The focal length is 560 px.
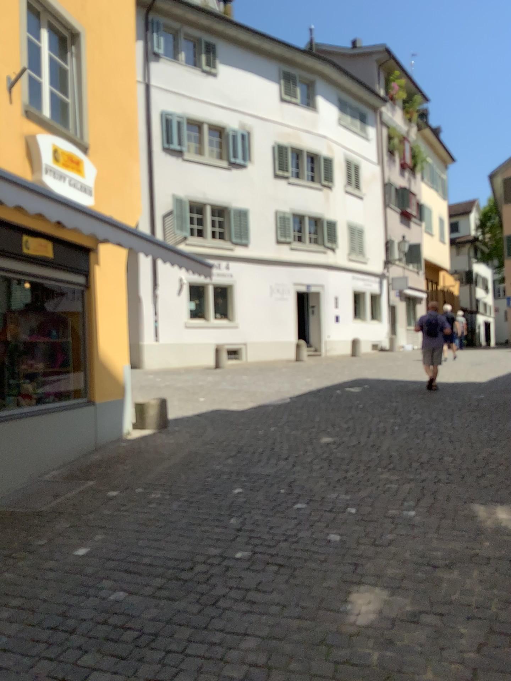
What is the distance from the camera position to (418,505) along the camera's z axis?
4457 mm

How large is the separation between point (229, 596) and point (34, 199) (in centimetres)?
261

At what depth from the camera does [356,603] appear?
300cm

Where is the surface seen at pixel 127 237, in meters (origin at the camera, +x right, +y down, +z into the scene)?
(-1.03, -0.82, 4.48)

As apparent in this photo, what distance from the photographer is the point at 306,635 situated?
8.94 ft

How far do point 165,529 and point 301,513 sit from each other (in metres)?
1.05

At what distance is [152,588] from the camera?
3.30 m

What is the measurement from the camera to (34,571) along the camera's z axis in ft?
11.8

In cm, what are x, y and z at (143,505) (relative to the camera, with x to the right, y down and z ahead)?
(-97, 143, 480)

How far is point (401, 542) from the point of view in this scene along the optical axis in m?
3.75

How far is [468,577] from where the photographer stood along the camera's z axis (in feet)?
10.6

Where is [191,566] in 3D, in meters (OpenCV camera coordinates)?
(-0.41, 1.45, 3.56)

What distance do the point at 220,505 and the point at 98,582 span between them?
1431mm

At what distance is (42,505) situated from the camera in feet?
16.4

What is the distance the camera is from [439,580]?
10.5 ft
